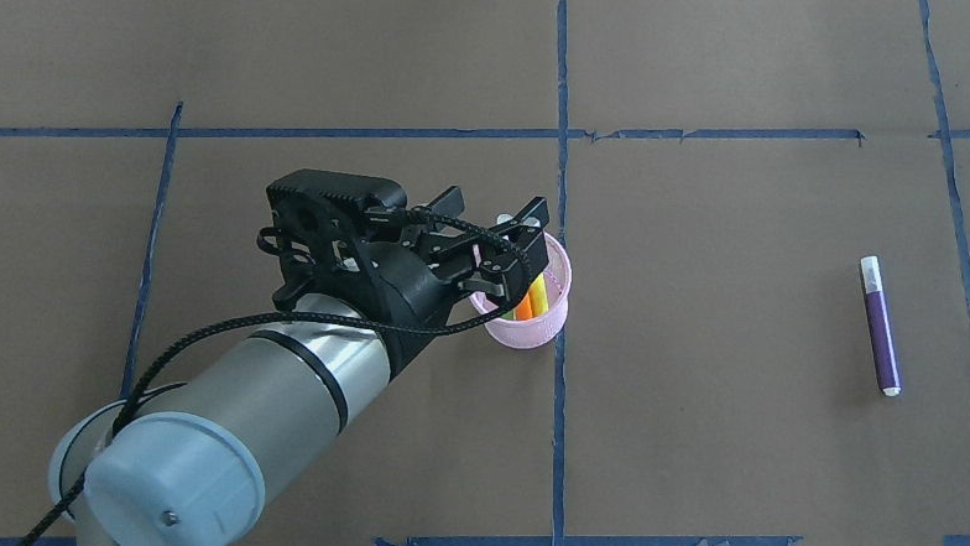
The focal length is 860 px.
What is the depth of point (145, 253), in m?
0.852
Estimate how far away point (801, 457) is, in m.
0.788
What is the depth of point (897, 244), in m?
0.859
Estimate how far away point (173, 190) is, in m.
0.868
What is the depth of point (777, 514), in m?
0.768
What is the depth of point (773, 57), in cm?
93.4
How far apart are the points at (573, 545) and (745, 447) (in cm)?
17.7
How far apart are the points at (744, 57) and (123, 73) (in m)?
0.666
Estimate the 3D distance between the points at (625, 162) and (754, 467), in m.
0.324
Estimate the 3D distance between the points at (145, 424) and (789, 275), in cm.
59.8
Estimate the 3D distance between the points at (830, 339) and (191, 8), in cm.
75.9
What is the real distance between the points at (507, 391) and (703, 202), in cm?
27.1
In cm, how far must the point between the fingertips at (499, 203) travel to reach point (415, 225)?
7.7
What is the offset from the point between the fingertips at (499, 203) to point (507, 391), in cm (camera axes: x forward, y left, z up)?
14.3, 0.6, -16.9
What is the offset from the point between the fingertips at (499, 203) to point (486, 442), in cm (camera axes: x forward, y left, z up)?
12.7, 2.3, -21.2
